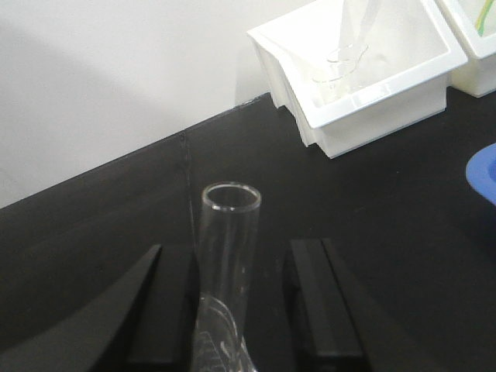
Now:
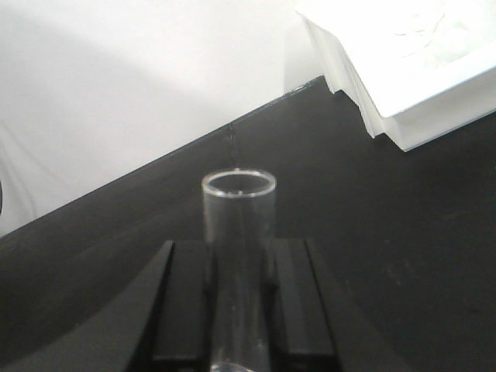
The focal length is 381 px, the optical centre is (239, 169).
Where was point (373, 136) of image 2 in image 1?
[306, 145]
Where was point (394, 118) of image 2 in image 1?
[321, 129]
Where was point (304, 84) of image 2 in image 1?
[253, 99]
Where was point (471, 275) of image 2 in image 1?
[370, 252]
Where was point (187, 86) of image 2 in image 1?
[144, 93]
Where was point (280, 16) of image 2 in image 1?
[233, 37]
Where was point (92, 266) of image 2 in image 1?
[44, 258]
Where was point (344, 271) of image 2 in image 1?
[275, 253]
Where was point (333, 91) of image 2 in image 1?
[277, 106]
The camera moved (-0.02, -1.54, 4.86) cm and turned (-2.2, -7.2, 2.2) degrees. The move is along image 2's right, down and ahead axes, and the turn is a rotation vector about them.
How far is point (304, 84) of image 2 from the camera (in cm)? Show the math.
In image 1: (253, 99)
Lens distortion: small
With the camera's turn undone = (253, 99) rotated by (2.2, 7.2, -2.2) degrees = (299, 81)
Parallax in x = 299 − 304 = -5 px, too small to triangulate
Depth by eye ≈ 57.1 cm
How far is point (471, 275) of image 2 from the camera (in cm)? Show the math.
In image 1: (370, 252)
Lens distortion: small
With the camera's turn undone = (370, 252) rotated by (2.2, 7.2, -2.2) degrees = (428, 235)
Parallax in x = 428 − 471 = -43 px
Pixels from centre = 428 − 239 = 189 px
Depth = (focal length × move right − pixels from centre × move ahead) / parallax = (381 × (-0.02) − 189 × 4.86) / (-43) = (-7.62 − 918.54) / (-43) = -926.16 / (-43) = 21.5 cm
